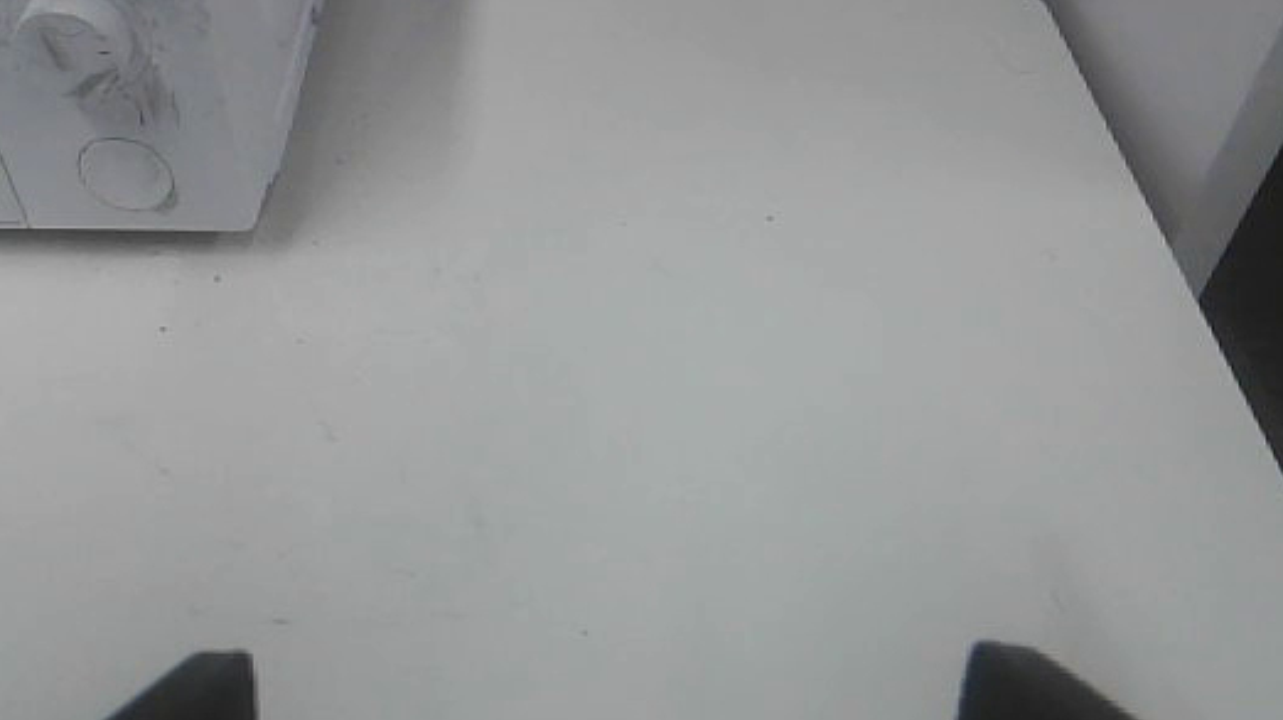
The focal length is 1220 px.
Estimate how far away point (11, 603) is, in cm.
40.8
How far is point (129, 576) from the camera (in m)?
0.42
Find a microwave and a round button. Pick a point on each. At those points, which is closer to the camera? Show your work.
Microwave: pixel (57, 47), depth ≈ 43.0 cm
Round button: pixel (124, 170), depth ≈ 48.9 cm
Depths: 43.0 < 48.9
Closer: microwave
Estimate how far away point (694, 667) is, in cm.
39.6
